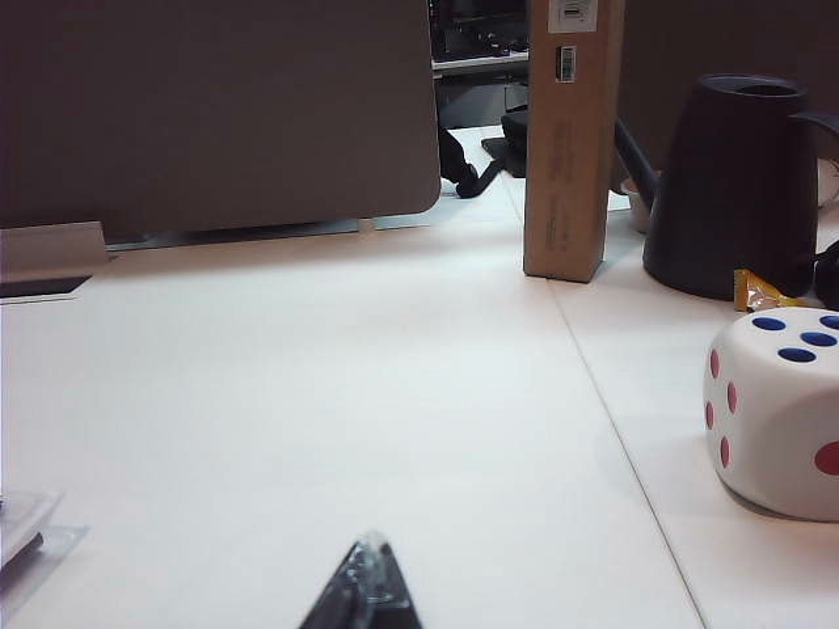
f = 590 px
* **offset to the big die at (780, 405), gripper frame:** 167 millimeters right, then 98 millimeters down, then 153 millimeters forward
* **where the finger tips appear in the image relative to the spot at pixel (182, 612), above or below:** above
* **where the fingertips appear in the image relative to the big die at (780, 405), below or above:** below
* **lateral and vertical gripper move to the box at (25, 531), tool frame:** 201 millimeters left, then 175 millimeters down
